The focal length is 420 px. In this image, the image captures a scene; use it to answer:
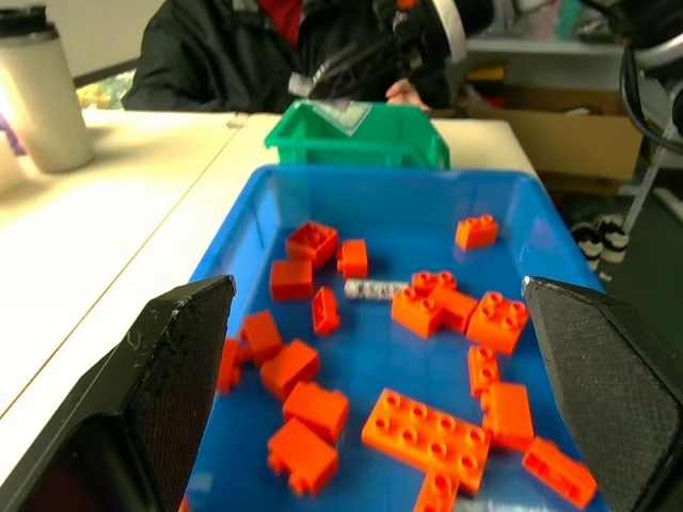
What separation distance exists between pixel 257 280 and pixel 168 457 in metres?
0.26

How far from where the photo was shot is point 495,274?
329mm

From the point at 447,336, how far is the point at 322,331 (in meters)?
0.08

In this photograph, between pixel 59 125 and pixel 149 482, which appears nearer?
pixel 149 482

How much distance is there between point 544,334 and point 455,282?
0.728 ft

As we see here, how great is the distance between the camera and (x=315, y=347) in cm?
27.2

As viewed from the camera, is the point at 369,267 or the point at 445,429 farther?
the point at 369,267

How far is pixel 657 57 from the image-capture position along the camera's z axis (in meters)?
0.30

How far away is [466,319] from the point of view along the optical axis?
27.2 cm

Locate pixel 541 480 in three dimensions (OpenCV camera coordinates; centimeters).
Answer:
(9.8, 10.9, 20.3)

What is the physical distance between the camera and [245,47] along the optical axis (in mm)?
853

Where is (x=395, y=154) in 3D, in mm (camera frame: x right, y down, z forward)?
(48, -90, 361)

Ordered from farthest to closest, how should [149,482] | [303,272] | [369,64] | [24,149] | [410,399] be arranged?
[24,149], [369,64], [303,272], [410,399], [149,482]

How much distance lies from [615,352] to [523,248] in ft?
0.92

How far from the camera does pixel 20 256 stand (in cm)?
37.2

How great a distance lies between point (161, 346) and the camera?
0.213 ft

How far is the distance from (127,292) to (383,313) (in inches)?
7.92

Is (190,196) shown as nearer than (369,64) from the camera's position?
No

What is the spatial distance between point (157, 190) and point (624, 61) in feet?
1.51

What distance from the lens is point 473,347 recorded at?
25.8 centimetres

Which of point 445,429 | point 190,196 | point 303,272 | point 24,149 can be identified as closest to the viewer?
point 445,429

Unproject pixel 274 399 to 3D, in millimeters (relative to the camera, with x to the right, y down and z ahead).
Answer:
(-37, 81, 241)

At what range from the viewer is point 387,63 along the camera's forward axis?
14.04 inches
